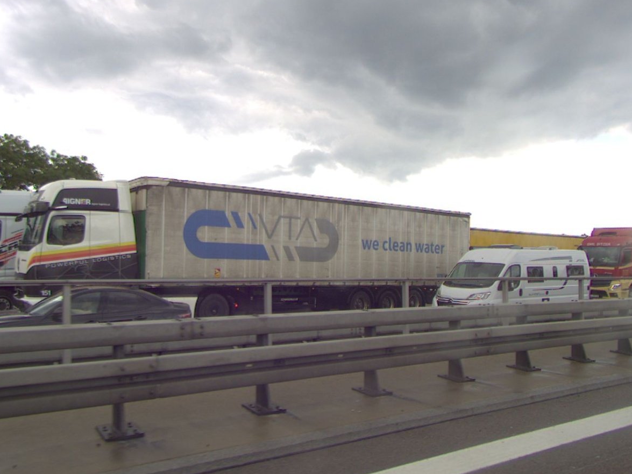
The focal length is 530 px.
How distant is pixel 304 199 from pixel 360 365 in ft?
39.9

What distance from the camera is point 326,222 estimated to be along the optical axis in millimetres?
17584

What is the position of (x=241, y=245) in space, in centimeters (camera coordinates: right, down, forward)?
(-223, 25, 1565)

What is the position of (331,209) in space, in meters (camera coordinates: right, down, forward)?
(0.46, -0.87, 17.85)

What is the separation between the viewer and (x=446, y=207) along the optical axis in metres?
21.5

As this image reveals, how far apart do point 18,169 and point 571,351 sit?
154 feet

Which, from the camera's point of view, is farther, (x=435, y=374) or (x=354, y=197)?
(x=354, y=197)

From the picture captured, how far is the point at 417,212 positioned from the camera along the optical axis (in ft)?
67.0

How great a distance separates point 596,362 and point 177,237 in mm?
10315

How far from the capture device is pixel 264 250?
16.1 metres

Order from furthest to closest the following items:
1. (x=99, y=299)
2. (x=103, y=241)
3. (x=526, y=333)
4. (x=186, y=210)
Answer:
(x=186, y=210)
(x=103, y=241)
(x=99, y=299)
(x=526, y=333)

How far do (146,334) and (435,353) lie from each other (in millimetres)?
3118

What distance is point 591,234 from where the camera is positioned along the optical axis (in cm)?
3040

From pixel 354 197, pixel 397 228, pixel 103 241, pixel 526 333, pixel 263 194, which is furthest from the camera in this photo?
pixel 397 228

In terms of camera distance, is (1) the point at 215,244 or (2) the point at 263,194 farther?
(2) the point at 263,194

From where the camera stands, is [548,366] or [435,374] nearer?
[435,374]

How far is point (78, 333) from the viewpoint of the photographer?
3.73 meters

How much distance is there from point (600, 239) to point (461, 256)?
611 inches

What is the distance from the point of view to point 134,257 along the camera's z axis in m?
13.5

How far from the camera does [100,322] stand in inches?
150

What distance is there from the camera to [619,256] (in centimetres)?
2947

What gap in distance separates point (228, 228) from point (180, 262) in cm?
177

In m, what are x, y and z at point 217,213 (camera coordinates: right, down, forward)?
(-2.88, -0.64, 15.13)
